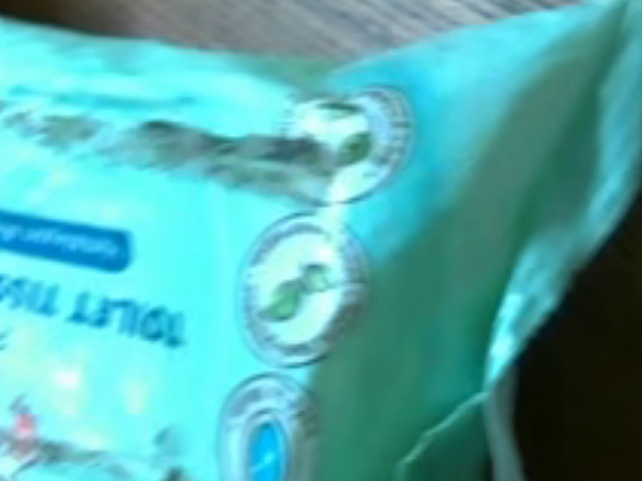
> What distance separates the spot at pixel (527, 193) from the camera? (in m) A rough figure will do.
That's 0.09 m.
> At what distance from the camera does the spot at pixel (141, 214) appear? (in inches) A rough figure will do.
4 in or so.
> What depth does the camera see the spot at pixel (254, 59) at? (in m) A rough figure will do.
0.11 m, roughly.
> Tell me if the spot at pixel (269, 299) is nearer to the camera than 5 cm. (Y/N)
N
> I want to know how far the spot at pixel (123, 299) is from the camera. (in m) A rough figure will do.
About 0.11 m.
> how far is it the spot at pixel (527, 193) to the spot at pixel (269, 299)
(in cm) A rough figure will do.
roughly 3 cm
